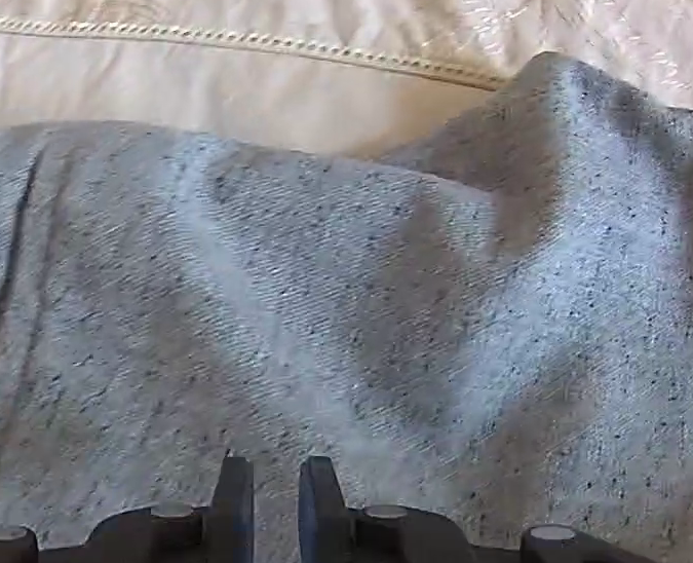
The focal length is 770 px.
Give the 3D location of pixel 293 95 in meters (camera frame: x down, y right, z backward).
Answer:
(-0.070, -0.019, -0.280)

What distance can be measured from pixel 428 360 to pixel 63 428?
110 millimetres

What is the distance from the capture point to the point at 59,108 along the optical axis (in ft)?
0.91

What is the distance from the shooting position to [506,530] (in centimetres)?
21.1

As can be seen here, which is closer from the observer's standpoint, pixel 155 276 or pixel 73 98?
pixel 155 276

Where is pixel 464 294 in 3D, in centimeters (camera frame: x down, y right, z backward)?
(0.4, 3.7, -23.4)

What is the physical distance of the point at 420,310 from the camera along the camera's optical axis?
0.23 meters

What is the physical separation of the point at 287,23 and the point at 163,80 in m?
0.06

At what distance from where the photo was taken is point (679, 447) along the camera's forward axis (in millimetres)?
227

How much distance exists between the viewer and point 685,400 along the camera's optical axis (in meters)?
0.23

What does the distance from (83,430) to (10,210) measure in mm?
75

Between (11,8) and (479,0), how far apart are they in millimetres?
201

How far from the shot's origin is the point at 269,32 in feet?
0.95

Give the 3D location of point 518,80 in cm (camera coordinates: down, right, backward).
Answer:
(-7.4, 6.5, -27.1)

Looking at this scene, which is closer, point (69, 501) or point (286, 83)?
point (69, 501)

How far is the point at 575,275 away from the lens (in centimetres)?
24.2

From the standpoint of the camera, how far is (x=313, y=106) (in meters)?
0.28

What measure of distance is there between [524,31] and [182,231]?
0.17 m

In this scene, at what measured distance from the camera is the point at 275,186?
0.782 feet

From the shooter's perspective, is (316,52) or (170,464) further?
(316,52)

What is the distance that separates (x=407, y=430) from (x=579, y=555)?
13.1 cm
